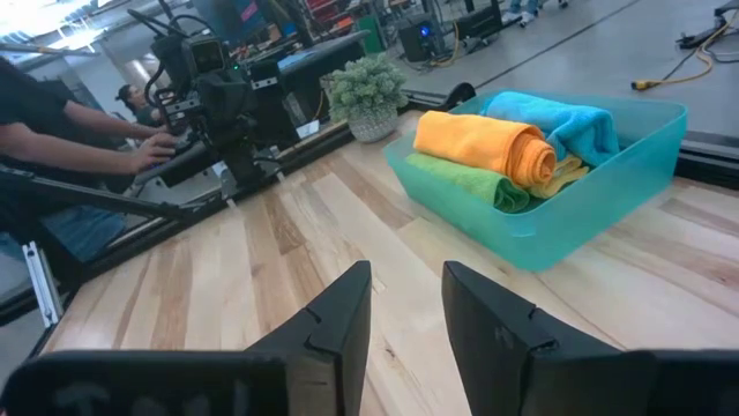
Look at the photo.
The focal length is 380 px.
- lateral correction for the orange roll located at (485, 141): Right
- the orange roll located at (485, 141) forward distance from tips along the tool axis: 27.9 centimeters
